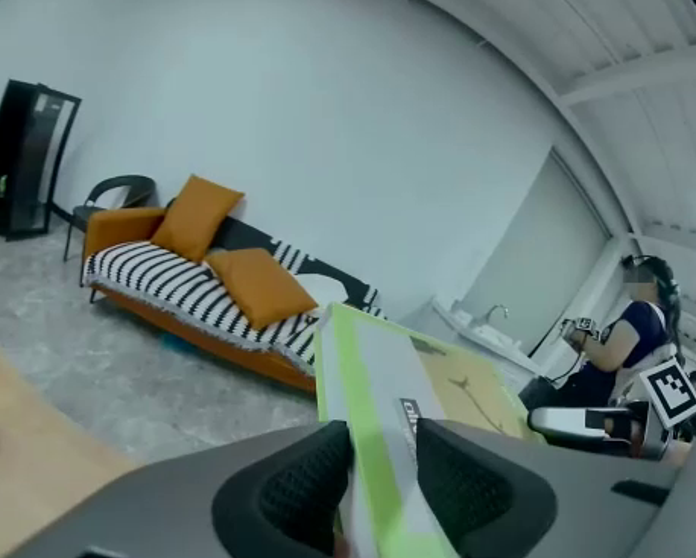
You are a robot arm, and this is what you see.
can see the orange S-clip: No
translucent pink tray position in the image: Translucent pink tray not visible
depth at the surface at x=377, y=227: 1.60 m
